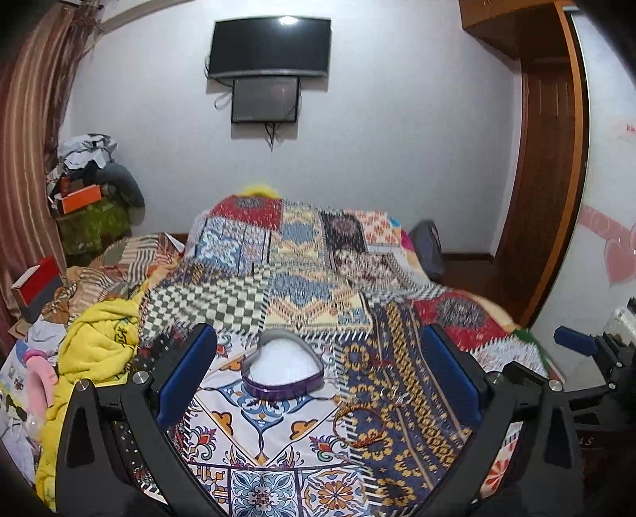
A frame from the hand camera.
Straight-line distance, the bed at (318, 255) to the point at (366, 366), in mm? 451 millimetres or so.
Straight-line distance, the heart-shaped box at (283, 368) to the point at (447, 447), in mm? 231 millimetres or so.
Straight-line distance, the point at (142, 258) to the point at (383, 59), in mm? 1781 millimetres or so.
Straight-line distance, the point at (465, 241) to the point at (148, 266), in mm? 2278 millimetres or so.
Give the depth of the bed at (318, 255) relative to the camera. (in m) 0.739 metres.
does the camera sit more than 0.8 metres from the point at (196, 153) Yes.
